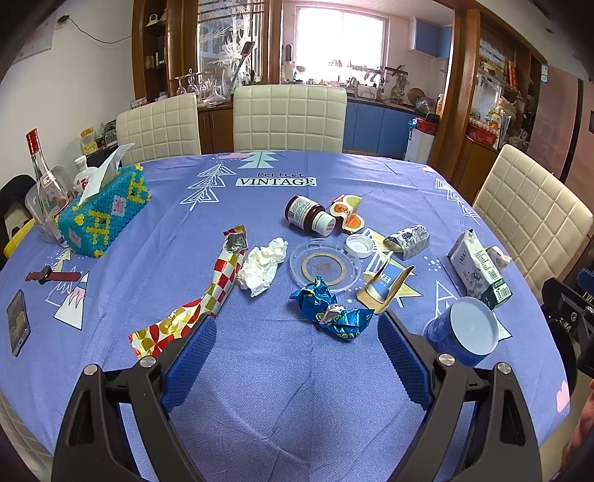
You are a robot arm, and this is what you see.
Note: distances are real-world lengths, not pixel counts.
(1) Any idea how far pixel (186,235) is from pixel (348,308)? No need to be exact. Use a full sentence.
Solution: The Euclidean distance from pixel (186,235) to pixel (348,308) measures 0.26 m.
(2) Any idea how far pixel (145,268) is from pixel (284,335)? No need to be exact. Use a full sentence.
Solution: The Euclidean distance from pixel (145,268) to pixel (284,335) measures 0.22 m.
(3) Any idea how far pixel (192,75) is from pixel (178,86)? No need to be exact. Use a full sentence.
Solution: The Euclidean distance from pixel (192,75) to pixel (178,86) measures 0.13 m.
(4) Is pixel (298,295) less than 0.4 m from the camera?
Solution: yes
(5) Please identify which of pixel (178,86) and pixel (348,308) is nearest the camera. Use a full sentence.
Solution: Of pixel (178,86) and pixel (348,308), the one in front from the camera's view is pixel (348,308).
